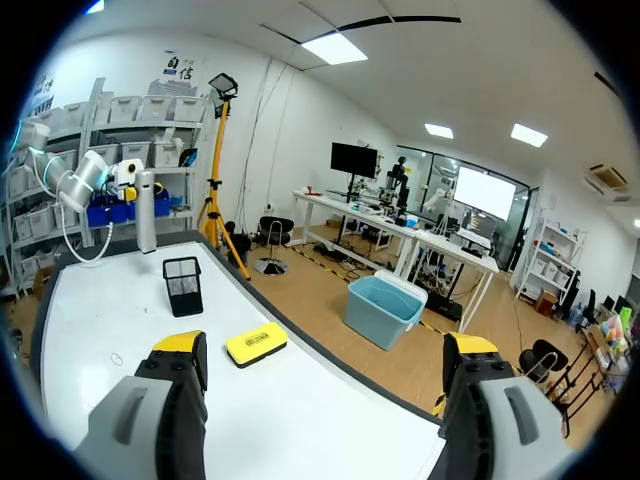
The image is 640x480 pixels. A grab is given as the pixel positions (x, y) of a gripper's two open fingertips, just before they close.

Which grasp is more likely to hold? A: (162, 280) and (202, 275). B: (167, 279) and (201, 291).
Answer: A

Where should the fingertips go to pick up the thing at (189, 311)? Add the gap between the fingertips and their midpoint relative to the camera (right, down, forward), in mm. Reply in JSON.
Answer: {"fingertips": [[162, 281], [202, 275]], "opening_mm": 90, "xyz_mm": [-291, 69, 354]}

